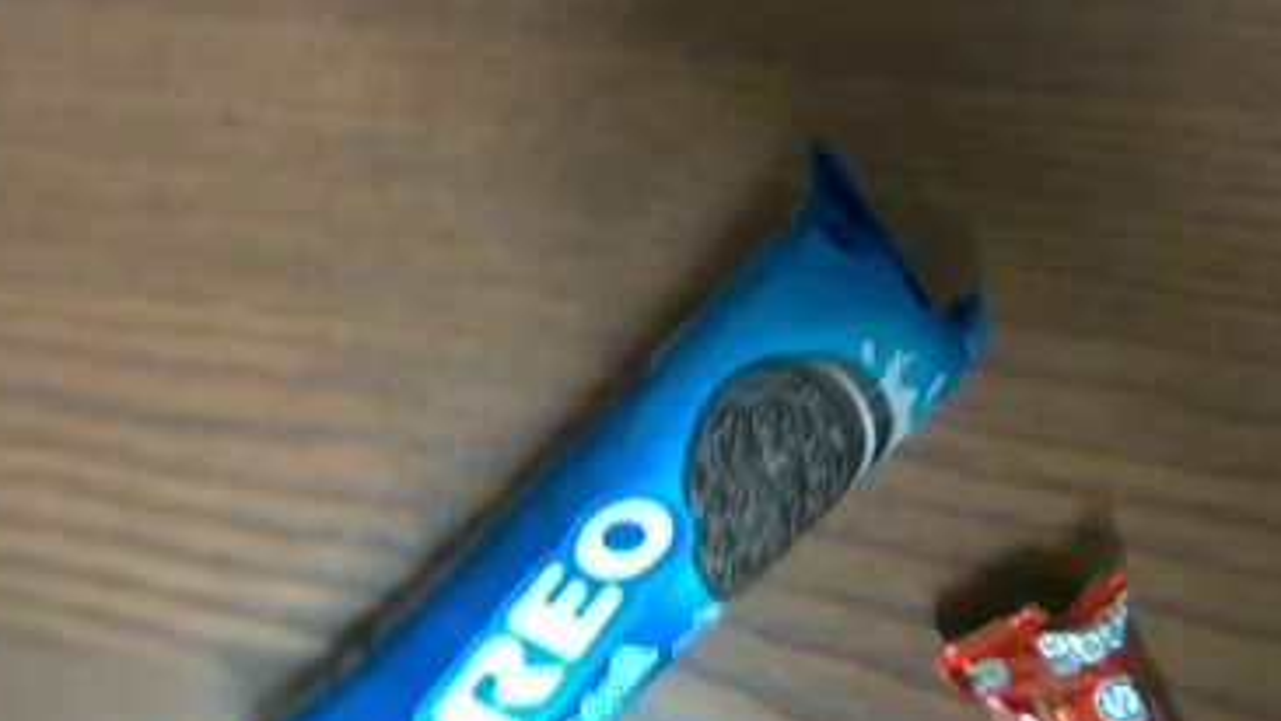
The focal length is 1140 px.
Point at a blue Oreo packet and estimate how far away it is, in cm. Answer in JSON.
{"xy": [817, 358], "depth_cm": 19.0}
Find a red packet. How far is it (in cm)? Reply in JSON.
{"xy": [1051, 670], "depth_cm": 21.4}
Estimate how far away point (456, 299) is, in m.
0.243
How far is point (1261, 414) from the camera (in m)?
0.222
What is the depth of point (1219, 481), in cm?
22.4
